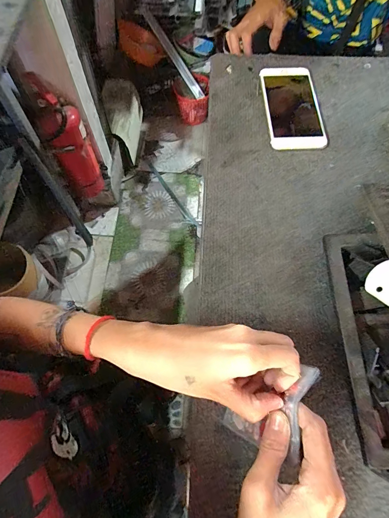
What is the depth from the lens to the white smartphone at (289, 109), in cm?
44.7
